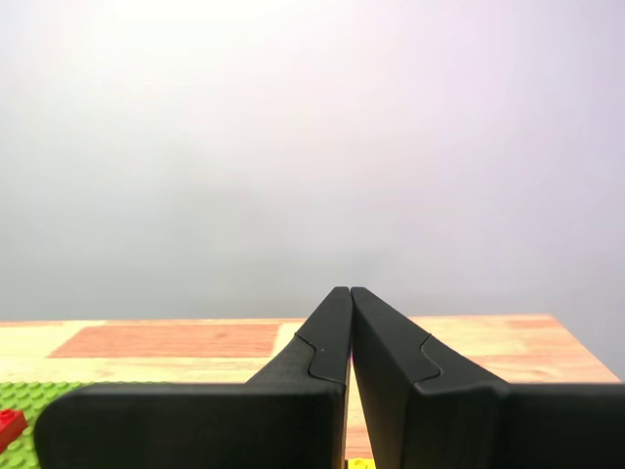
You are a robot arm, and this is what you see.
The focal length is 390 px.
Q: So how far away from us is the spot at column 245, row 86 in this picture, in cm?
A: roughly 95.4 cm
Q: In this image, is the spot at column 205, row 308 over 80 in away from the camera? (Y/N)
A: N
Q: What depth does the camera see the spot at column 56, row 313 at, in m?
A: roughly 1.164 m
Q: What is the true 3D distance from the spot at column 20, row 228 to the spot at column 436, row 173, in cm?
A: roughly 116.8 cm
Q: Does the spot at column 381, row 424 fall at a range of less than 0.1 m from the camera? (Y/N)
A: Y
